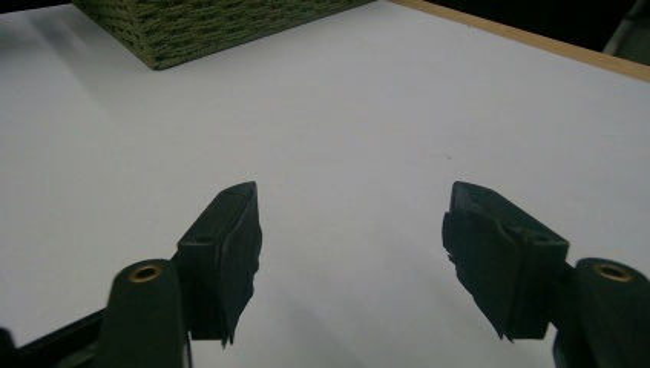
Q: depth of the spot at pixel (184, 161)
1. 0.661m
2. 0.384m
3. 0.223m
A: 3
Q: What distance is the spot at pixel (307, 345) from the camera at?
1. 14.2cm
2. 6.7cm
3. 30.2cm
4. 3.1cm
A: 1
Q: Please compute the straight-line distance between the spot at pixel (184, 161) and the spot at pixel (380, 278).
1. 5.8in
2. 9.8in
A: 1
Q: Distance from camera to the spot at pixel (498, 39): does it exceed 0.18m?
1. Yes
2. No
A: 1
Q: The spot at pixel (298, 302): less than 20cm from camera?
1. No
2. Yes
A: 2
